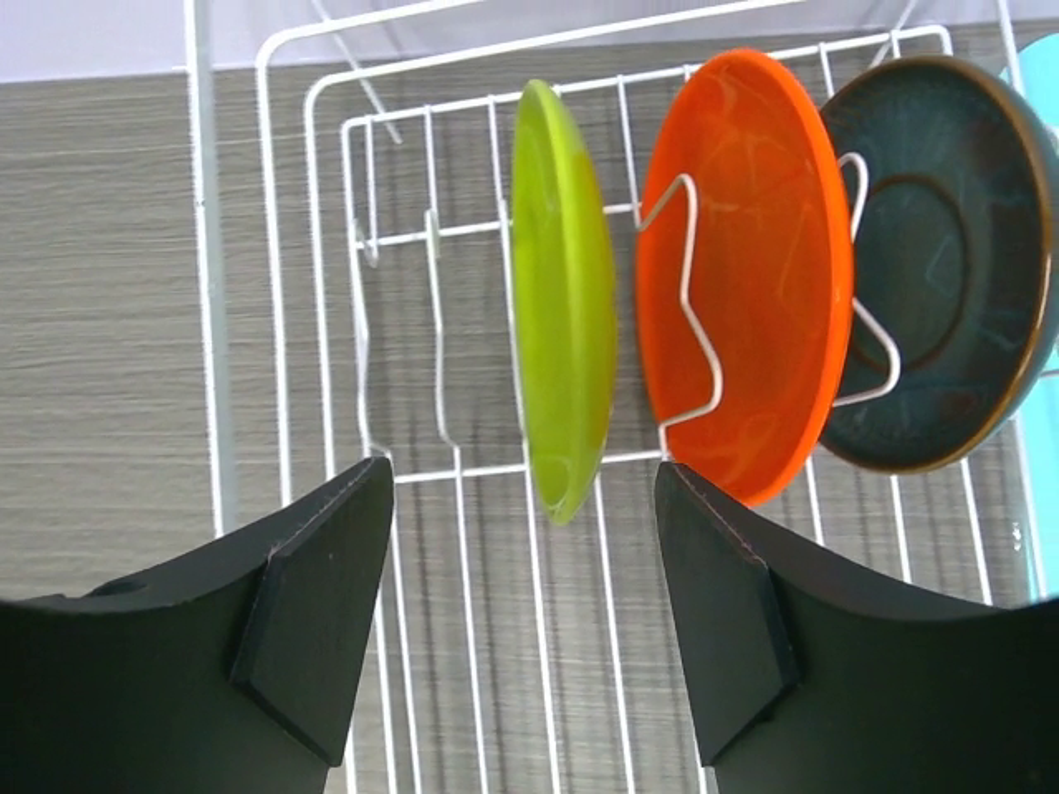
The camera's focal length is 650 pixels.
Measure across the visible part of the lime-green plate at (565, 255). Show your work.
Actual size ~ 12.4 cm
Edges: (557, 97), (573, 515)
Size in pixels = sqrt((573 - 557)**2 + (515 - 97)**2) = 418 px
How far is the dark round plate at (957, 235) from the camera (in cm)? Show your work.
Actual size ~ 12.2 cm
Edges: (939, 465), (941, 57)
Size in pixels = sqrt((941 - 939)**2 + (465 - 57)**2) = 408 px
Depth = focal length * actual size / size in pixels = 650 * 12.2 / 408 = 19.4 cm
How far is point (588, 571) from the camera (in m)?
0.30
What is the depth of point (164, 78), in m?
0.34
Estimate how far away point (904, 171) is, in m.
0.22
